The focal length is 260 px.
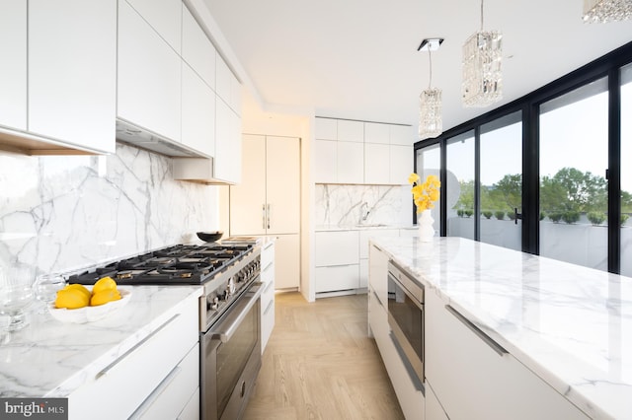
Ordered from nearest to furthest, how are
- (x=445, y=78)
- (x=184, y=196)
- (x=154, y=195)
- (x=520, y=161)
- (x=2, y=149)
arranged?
(x=2, y=149) < (x=154, y=195) < (x=184, y=196) < (x=445, y=78) < (x=520, y=161)

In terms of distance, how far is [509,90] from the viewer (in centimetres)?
309

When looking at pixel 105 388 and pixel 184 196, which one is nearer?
pixel 105 388

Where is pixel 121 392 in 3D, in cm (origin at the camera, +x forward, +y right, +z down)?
(66, -50, 47)

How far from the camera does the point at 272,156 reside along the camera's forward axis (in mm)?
3797

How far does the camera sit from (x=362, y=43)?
2.16 metres

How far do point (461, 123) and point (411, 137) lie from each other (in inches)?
34.5

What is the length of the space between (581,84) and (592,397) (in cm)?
349

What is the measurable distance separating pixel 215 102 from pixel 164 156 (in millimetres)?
557

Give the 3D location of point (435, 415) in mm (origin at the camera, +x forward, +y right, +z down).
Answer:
(1074, 496, 851)

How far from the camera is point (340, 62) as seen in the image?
2.46m

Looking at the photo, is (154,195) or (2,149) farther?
(154,195)

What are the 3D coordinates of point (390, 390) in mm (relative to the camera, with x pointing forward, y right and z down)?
(1850, 531, 1290)

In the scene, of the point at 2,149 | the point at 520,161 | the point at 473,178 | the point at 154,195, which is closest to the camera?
the point at 2,149

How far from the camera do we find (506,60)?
244 cm

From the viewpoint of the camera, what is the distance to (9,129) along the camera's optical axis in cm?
68

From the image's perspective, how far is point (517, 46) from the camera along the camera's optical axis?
2211mm

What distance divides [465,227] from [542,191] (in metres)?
1.39

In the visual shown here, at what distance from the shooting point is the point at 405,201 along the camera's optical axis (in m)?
4.62

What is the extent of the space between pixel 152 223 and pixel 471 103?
2.10 meters

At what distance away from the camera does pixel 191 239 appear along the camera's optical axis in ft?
7.26

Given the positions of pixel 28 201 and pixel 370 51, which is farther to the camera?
pixel 370 51

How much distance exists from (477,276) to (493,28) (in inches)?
76.6
